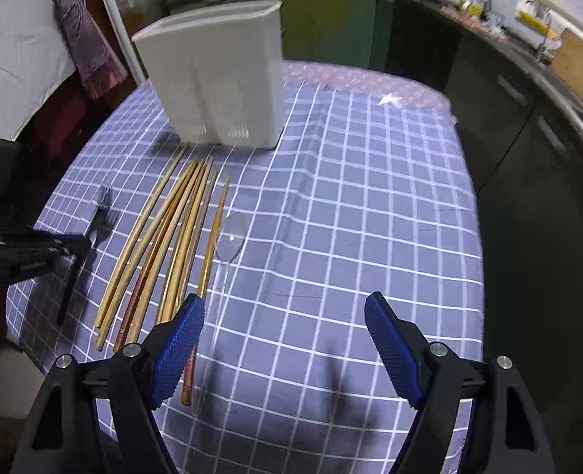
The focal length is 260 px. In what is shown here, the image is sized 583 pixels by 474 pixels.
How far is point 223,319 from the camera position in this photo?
0.196 m

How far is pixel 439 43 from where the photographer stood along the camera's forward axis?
648 millimetres

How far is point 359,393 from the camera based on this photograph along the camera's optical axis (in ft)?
0.540

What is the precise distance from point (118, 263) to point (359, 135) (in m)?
0.308

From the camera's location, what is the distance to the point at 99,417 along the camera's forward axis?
14.4 centimetres

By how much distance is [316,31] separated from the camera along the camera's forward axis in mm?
1236

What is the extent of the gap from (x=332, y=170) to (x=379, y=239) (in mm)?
90

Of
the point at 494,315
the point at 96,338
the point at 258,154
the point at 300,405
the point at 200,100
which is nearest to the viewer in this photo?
the point at 300,405

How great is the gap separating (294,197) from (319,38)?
1.623m

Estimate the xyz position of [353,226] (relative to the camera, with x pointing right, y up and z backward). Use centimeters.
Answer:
(5.7, 0.9, -23.1)

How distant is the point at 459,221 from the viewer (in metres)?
0.228

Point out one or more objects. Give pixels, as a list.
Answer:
- clear plastic spoon (230,242)

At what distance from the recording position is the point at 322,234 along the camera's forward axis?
22.9 centimetres

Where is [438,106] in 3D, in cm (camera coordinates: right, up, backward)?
(23.8, 20.6, -32.4)

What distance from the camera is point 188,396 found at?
0.164 m

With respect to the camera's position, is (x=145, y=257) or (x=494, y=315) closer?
(x=145, y=257)

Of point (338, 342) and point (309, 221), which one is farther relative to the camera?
point (309, 221)

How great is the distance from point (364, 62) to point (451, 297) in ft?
5.986
